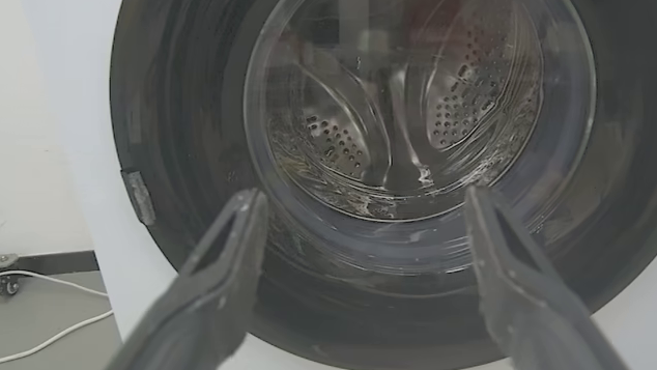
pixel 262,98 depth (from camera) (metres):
0.447
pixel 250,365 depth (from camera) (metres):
0.541
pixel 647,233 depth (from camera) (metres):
0.432
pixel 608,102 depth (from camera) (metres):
0.407
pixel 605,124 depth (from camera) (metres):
0.416
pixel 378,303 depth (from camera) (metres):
0.484
